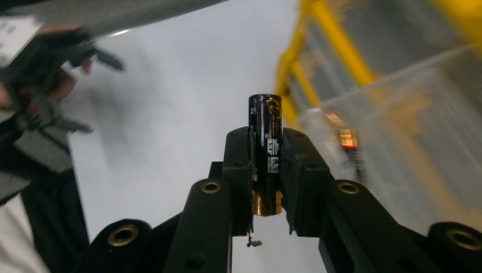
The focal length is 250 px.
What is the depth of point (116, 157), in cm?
40.5
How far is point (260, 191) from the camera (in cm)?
9.1
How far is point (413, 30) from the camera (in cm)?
15.7
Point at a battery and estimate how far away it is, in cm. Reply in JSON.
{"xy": [265, 102], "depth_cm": 8.8}
